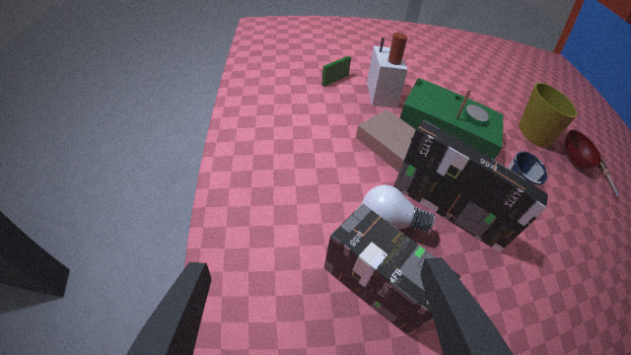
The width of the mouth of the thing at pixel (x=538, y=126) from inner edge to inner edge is 9.2 centimetres.
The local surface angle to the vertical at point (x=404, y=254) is 90°.
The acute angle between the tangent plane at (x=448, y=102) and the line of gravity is 90°.
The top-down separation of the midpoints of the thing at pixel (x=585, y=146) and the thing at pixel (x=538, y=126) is 10.7 centimetres.
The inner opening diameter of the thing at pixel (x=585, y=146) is 8.8 centimetres.
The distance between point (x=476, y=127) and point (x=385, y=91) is 15.6 centimetres.
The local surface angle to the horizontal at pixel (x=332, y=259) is 90°.
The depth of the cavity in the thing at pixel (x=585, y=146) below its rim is 3.2 centimetres.
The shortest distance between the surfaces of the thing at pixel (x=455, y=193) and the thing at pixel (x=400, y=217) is 2.7 centimetres.
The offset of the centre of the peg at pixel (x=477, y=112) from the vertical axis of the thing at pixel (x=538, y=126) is 18.6 centimetres.
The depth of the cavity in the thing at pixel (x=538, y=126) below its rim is 8.3 centimetres.
